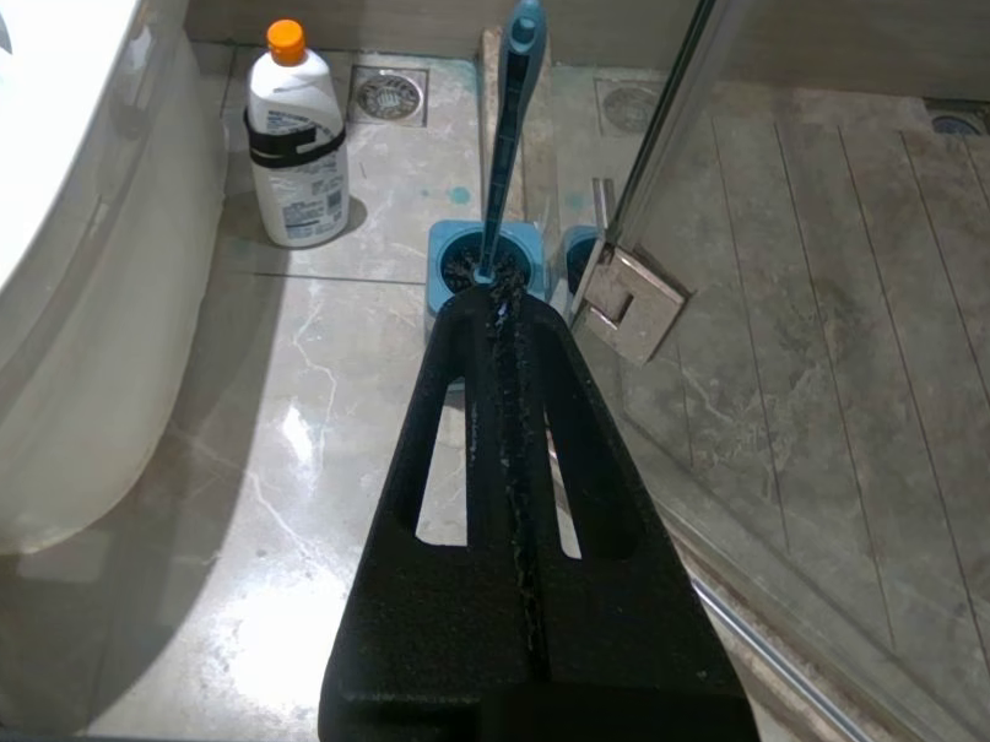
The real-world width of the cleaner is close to 88 mm.
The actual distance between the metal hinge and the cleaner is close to 359 mm.
